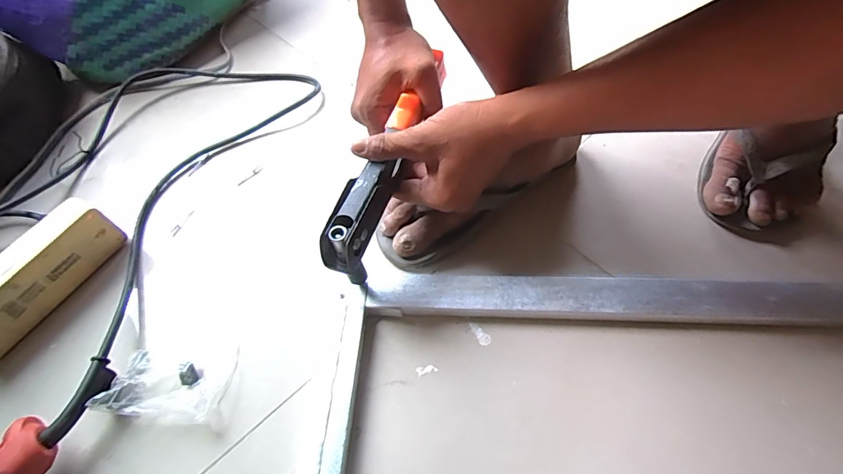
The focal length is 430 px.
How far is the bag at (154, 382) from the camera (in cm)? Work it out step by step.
Edge pixels: (87, 403), (224, 420)
Physical size ≈ 11.7 cm
Size in the image = √((224 − 87)² + (420 − 403)²) = 138 px
Distance = focal length × physical size / size in the image = 430 × 11.7 / 138 = 36.5 cm
